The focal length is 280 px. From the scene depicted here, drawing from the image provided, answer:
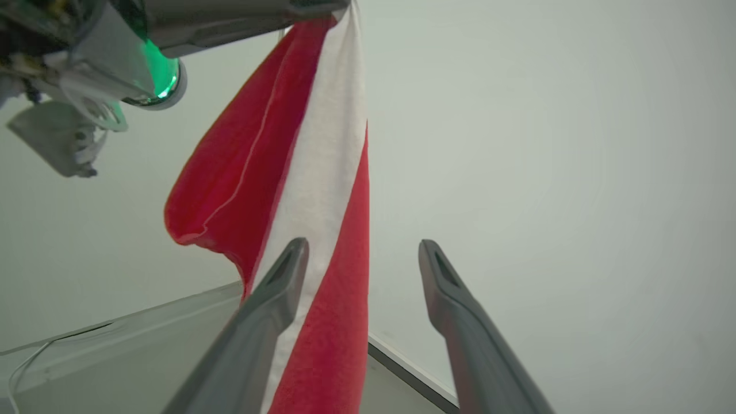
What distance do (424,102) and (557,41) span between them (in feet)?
0.911

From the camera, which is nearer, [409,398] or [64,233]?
[64,233]

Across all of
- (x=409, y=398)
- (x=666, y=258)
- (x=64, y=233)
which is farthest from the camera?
(x=409, y=398)

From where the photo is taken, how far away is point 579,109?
474 millimetres

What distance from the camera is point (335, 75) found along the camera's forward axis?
117mm

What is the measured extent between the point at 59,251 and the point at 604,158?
1021 mm

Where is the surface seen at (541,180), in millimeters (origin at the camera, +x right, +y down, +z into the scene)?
(339, -94, 528)

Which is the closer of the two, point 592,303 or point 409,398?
point 592,303

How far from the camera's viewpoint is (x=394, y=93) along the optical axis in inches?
28.03

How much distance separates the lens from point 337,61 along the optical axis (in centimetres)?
11.7

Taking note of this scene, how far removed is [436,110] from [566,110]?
262mm

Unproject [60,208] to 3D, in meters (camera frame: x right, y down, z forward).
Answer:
(-0.576, -0.040, 0.506)

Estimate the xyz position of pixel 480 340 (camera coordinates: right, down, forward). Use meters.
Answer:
(0.027, 0.026, 0.065)

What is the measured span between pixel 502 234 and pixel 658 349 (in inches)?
12.49

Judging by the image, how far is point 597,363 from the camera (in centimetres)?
50.2

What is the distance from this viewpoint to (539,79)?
50.7cm

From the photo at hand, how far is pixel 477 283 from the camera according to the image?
2.088ft

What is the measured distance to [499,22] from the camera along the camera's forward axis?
1.750 ft

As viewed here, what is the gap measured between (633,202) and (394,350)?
2.171 feet

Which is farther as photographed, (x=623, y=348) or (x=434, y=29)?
(x=434, y=29)

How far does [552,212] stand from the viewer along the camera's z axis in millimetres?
522

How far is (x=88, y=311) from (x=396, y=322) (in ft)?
2.411

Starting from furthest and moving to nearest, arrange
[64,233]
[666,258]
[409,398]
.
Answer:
[409,398], [64,233], [666,258]
